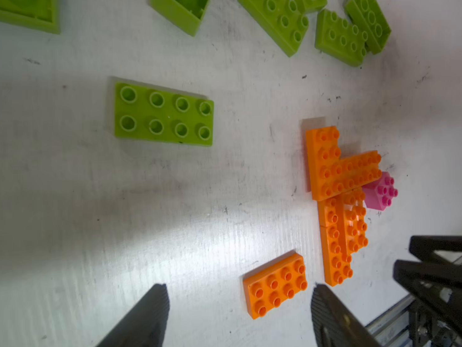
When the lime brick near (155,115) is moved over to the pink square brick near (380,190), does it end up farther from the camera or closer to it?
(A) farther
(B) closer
(A) farther

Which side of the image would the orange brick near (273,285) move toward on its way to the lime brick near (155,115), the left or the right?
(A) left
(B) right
(A) left

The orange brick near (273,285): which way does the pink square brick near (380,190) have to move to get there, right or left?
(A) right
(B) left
(B) left

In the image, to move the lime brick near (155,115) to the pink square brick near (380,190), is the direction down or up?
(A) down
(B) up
(A) down

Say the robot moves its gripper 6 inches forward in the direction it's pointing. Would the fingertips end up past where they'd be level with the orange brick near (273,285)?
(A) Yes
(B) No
(A) Yes

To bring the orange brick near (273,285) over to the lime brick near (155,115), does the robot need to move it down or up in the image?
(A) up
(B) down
(A) up

